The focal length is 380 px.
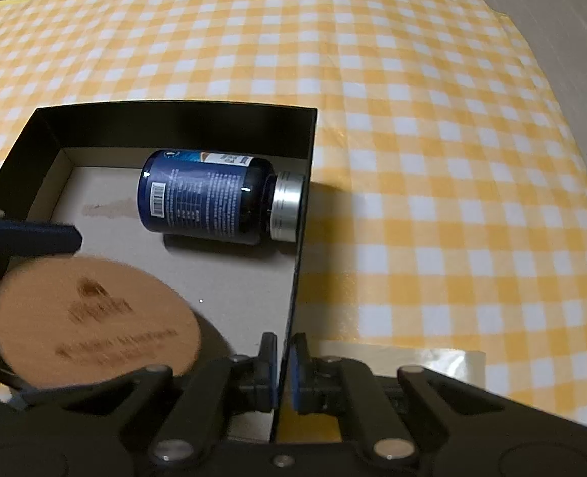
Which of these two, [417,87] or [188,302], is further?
[417,87]

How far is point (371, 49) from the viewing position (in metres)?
0.336

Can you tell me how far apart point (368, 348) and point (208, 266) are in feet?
0.361

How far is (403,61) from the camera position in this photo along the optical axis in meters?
0.328

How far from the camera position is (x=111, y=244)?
0.238m

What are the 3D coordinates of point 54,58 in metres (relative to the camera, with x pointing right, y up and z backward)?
(-0.289, 0.222, -0.353)

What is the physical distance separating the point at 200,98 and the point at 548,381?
34.9 cm

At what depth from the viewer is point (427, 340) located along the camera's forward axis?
0.699 feet

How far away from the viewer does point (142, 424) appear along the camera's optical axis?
0.064 meters

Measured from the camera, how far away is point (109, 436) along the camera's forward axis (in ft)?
0.176

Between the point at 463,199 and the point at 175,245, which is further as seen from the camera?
the point at 463,199

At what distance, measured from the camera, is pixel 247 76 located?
0.317 m

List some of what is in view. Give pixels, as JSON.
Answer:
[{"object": "black open cardboard box", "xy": [302, 221]}]

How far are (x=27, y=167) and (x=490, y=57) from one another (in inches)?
18.21

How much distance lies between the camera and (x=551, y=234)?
248 mm

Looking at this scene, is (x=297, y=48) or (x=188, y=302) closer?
(x=188, y=302)

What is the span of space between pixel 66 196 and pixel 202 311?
0.151 meters

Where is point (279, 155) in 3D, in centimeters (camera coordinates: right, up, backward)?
(-0.9, 5.3, -23.3)
